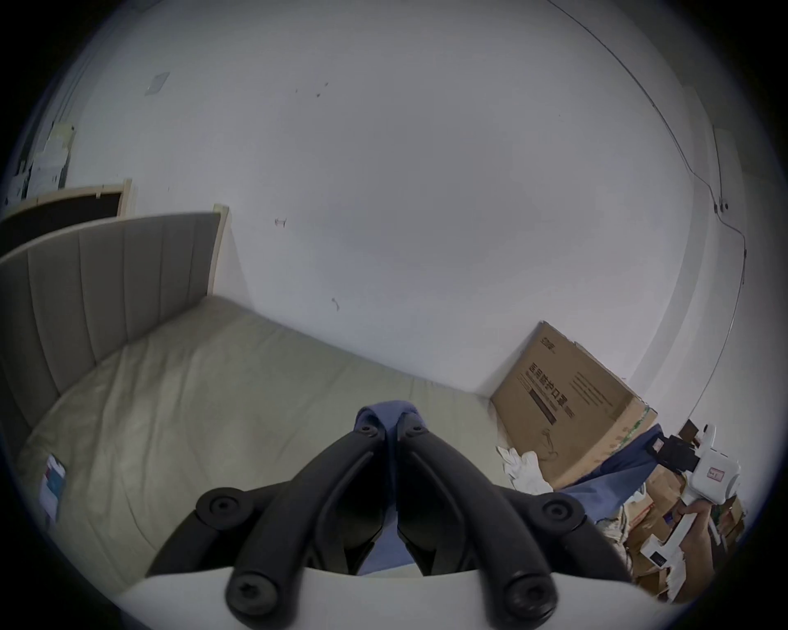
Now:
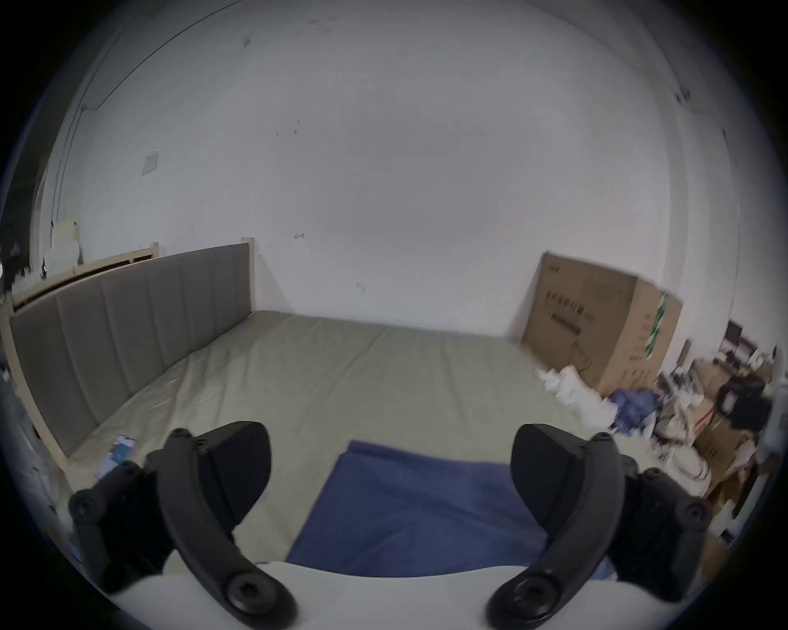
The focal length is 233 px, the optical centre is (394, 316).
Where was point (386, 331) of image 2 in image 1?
[352, 363]
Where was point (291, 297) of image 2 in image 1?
[253, 290]
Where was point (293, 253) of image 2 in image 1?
[268, 241]
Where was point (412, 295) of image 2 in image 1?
[391, 329]
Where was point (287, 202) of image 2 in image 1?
[279, 176]
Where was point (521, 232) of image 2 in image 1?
[529, 295]
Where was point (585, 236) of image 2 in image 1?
[587, 314]
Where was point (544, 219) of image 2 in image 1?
[556, 287]
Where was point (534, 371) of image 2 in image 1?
[498, 445]
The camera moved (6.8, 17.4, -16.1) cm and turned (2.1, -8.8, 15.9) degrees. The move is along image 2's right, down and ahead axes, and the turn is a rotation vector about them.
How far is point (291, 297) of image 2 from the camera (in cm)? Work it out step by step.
In image 1: (253, 290)
Lens distortion: too large to triangulate
Depth ≈ 114.3 cm
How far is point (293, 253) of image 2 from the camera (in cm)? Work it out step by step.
In image 1: (268, 241)
Lens distortion: too large to triangulate
Depth ≈ 107.0 cm
